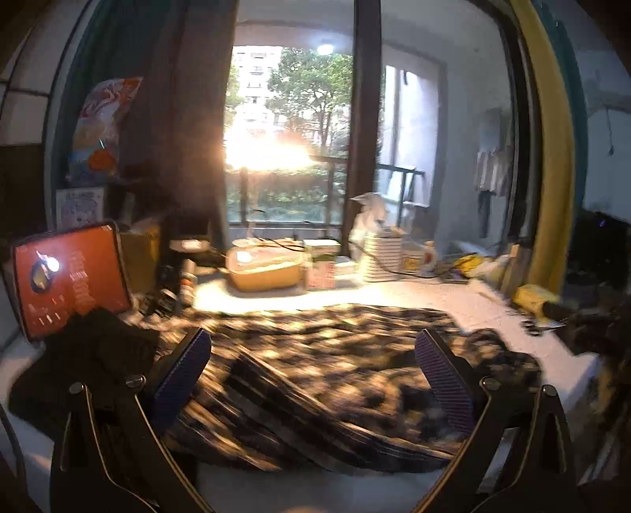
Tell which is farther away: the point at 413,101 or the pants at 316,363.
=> the point at 413,101
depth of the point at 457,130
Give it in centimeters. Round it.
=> roughly 177 cm
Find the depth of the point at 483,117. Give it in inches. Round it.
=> roughly 53 in
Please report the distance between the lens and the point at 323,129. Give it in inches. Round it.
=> roughly 27 in
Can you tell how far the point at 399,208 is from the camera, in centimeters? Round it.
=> roughly 235 cm
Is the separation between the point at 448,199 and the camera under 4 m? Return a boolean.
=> true
